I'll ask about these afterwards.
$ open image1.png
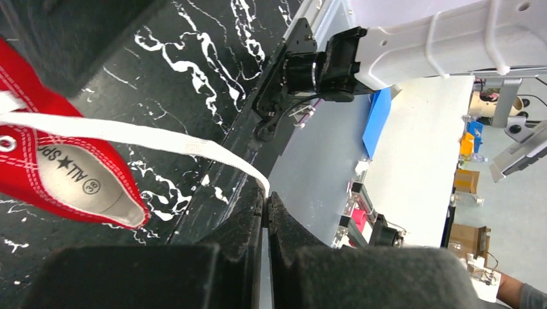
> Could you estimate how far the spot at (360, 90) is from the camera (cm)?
37.8 cm
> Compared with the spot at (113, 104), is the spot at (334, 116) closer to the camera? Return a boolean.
false
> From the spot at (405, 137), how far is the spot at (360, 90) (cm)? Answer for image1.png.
219.7 cm
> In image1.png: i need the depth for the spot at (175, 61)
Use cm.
30.0 cm
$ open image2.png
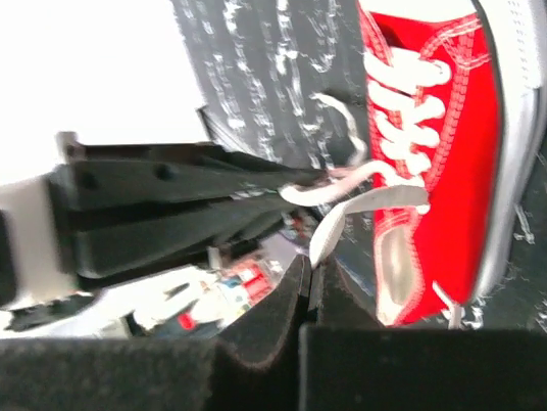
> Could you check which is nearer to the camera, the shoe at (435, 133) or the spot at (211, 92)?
the shoe at (435, 133)
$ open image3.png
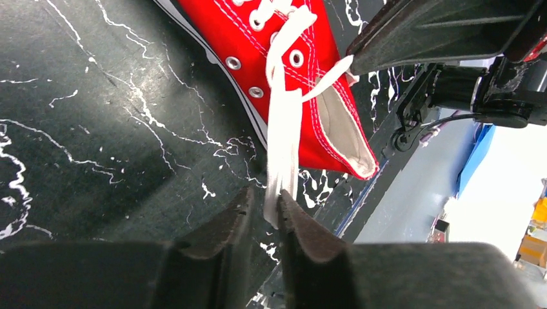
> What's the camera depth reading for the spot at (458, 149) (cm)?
67.0 cm
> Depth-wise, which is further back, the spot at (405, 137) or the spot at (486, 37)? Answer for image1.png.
the spot at (405, 137)
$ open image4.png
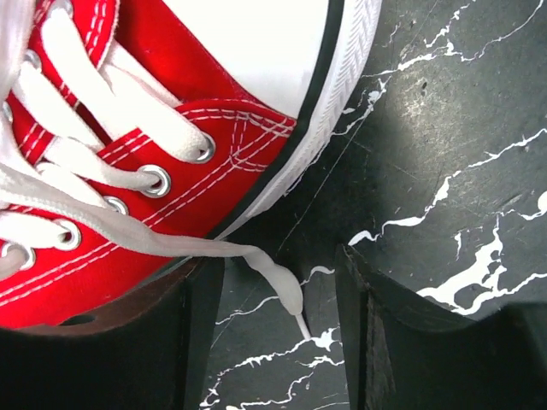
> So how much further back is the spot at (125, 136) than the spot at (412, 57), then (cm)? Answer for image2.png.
62.9 cm
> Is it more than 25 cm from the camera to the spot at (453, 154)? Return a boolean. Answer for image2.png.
false
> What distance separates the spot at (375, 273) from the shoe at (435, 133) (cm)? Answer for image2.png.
30.9 cm
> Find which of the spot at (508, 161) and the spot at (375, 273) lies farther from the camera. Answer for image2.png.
the spot at (375, 273)
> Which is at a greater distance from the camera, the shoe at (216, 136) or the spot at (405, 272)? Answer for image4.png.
the spot at (405, 272)
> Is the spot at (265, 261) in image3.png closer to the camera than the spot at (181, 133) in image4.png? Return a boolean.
false
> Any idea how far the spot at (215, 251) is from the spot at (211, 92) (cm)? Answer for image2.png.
51.0 cm
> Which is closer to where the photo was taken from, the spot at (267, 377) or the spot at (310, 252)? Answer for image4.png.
the spot at (310, 252)
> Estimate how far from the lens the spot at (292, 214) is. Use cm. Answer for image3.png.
10.2 cm
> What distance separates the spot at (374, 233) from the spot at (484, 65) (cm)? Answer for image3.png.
29.2 cm
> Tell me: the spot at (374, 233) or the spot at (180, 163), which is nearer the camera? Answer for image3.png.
the spot at (180, 163)
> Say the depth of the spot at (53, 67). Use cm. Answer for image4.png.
9.8 cm
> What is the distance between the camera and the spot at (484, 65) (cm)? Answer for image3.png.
38.7 cm
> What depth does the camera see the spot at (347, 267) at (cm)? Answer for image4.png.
11.3 cm
